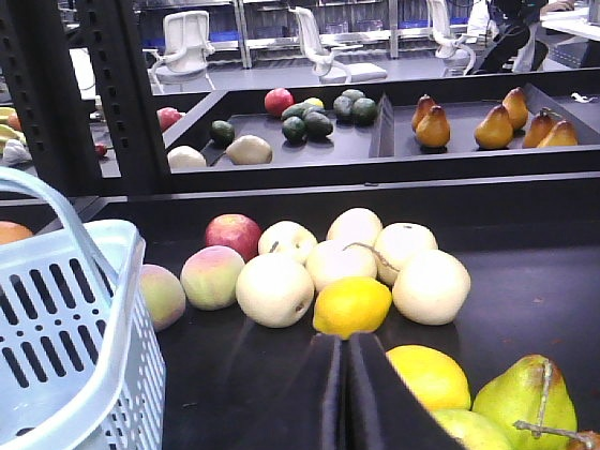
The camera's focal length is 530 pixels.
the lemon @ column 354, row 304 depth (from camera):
0.543 meters
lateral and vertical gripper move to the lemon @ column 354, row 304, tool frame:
0.019 meters to the right, 0.185 meters down
